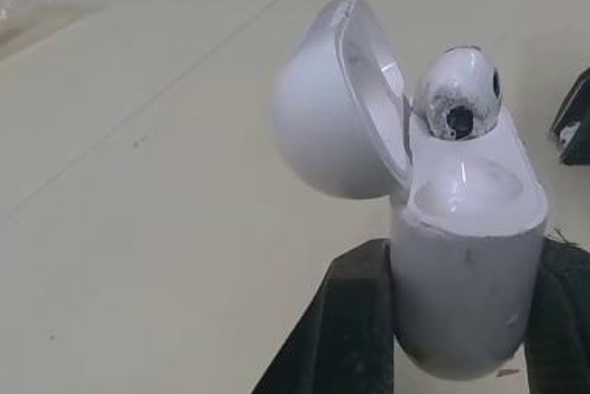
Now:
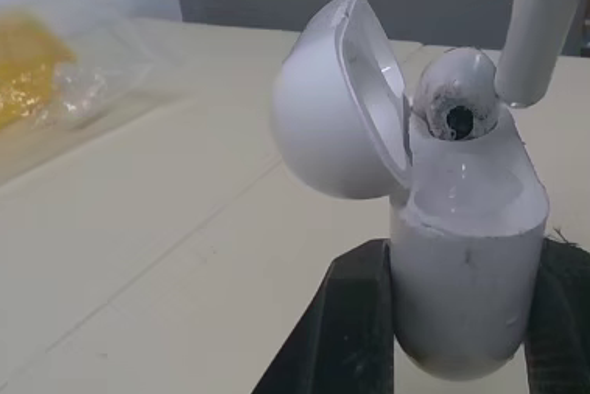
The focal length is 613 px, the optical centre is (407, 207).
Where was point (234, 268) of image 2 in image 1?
[168, 169]
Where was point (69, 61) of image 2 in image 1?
out of view
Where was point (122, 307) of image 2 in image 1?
[54, 213]
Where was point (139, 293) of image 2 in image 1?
[71, 199]
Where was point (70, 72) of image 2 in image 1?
out of view
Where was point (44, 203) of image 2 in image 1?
out of view
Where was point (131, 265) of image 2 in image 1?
[61, 173]
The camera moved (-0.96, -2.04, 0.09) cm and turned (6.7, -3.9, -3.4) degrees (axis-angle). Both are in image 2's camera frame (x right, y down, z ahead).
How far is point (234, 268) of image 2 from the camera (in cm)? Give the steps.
Same point in image 1: (168, 169)
Lens distortion: small
With the camera's turn undone = (168, 169) rotated by (-6.7, 3.9, 3.4) degrees = (216, 228)
Shift in y = 228 − 268 = -40 px
Pixels from centre = 228 − 207 = 21 px
Depth = (focal length × move down − pixels from centre × move ahead) ÷ shift = (613 × (-2.04) − 21 × 0.09) ÷ (-40) = (-1250.52 − 1.89) ÷ (-40) = -1252.41 ÷ (-40) = 31.3 cm
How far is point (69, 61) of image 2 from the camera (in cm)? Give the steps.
Same point in image 1: out of view, so can't triangulate
Depth by eye ≈ 51.9 cm
